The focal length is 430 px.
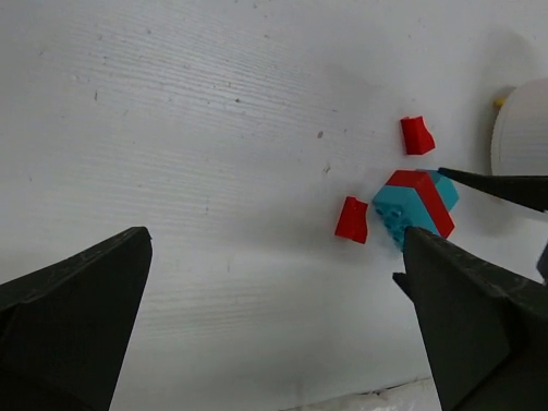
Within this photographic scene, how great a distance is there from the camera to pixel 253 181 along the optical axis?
28.5 centimetres

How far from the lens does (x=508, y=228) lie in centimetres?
46.3

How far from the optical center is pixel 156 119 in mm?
247

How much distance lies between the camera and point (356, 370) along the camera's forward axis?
359 mm

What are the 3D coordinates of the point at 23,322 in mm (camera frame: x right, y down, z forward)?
(-48, 22, 84)

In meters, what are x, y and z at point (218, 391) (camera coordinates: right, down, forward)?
(-0.037, 0.124, 0.290)

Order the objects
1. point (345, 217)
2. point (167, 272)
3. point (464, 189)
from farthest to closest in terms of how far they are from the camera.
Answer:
point (464, 189) > point (345, 217) > point (167, 272)

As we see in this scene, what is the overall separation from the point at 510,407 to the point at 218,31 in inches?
9.65

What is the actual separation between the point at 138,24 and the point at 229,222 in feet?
0.423

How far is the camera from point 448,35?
37.5 centimetres

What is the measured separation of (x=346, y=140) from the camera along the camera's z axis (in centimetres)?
32.5

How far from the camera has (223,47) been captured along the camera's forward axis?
10.36 inches

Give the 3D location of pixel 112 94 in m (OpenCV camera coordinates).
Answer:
(-0.088, -0.061, 0.233)

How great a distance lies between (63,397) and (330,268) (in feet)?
0.818

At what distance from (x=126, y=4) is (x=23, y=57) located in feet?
0.197

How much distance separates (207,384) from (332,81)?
22.8 centimetres

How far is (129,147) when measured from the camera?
0.241 meters

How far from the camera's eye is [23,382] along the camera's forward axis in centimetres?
8.4

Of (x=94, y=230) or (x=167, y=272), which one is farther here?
(x=167, y=272)

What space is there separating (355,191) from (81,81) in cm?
20.7

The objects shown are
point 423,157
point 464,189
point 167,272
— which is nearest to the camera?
point 167,272

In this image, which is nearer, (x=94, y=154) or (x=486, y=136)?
(x=94, y=154)
